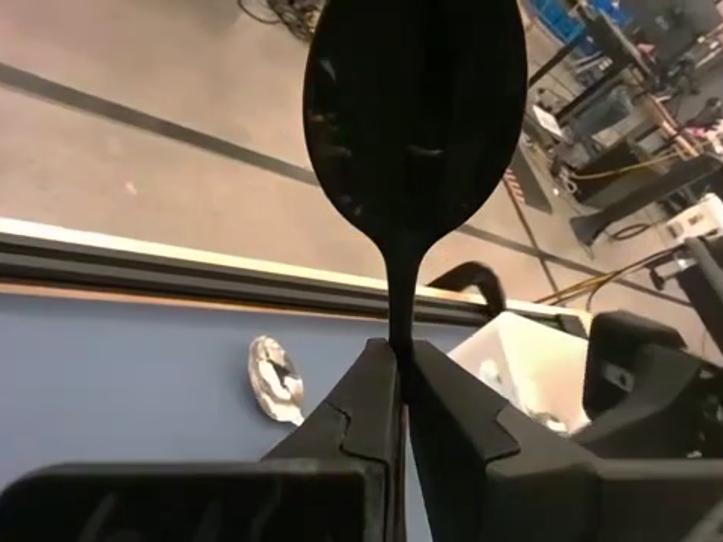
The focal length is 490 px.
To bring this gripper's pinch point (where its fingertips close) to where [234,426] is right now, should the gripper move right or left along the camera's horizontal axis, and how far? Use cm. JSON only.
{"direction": "left", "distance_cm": 8.7}

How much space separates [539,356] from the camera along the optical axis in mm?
503

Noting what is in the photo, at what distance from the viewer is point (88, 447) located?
242 millimetres

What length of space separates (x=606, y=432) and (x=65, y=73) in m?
1.674

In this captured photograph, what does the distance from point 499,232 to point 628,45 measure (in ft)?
6.742

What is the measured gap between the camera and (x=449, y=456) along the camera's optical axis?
0.071 m

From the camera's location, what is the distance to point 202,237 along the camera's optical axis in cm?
140.4

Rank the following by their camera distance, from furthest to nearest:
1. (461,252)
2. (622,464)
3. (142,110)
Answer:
(461,252) > (142,110) > (622,464)

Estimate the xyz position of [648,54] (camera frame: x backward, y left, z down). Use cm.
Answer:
(-367.0, -215.4, -162.3)

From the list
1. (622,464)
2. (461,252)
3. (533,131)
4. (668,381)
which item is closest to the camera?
(622,464)

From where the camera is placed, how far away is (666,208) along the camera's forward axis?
4.241m

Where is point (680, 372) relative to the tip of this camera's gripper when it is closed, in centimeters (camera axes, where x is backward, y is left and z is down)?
(-9.2, -12.3, 2.2)

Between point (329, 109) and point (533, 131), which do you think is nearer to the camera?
point (329, 109)

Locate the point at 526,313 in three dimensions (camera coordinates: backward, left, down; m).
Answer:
(-0.593, -0.200, 0.052)

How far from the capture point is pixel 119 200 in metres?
1.288

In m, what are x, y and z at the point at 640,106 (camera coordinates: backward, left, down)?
(-3.825, -2.186, -1.291)

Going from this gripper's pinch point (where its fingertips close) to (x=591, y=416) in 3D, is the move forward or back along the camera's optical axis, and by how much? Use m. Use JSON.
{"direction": "forward", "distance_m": 0.158}

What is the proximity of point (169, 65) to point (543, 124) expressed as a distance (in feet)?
10.683

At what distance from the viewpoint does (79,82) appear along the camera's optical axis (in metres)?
1.418

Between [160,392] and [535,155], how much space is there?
406.4 cm

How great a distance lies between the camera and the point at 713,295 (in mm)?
864

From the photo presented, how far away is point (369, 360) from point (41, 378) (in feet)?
0.747

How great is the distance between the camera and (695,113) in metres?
3.994

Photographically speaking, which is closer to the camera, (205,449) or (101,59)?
(205,449)

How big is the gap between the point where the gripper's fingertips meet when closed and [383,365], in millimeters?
20

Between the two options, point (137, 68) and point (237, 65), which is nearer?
point (137, 68)

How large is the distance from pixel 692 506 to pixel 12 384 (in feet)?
0.926
